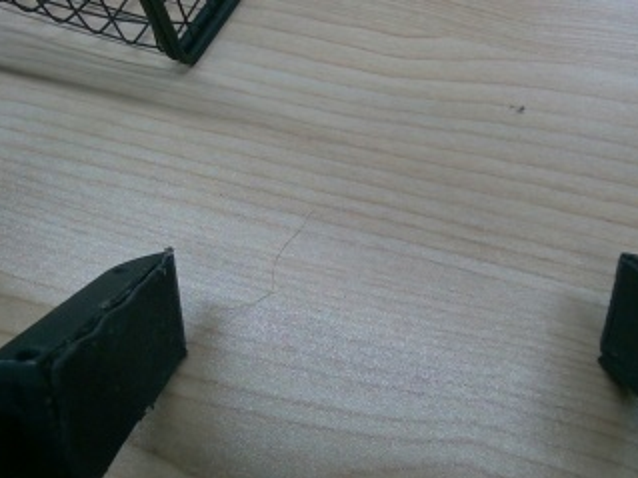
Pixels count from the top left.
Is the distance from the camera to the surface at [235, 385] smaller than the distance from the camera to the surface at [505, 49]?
Yes
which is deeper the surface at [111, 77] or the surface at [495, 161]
The surface at [111, 77]
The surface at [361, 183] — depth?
11.4 cm
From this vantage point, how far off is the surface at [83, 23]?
15.0 cm
